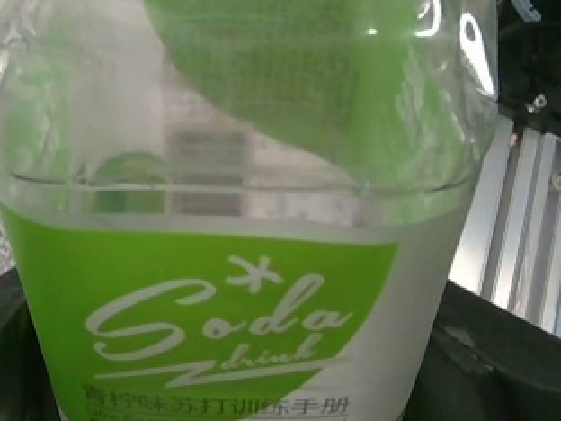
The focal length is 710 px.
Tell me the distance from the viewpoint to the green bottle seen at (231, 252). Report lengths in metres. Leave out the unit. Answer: 0.071
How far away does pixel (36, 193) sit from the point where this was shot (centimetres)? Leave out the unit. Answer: 7.1
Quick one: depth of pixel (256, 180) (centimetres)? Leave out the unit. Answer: 7.1
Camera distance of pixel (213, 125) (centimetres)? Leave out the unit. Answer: 7.3
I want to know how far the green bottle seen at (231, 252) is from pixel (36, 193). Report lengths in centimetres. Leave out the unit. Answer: 2.1
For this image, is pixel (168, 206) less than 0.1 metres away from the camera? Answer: Yes
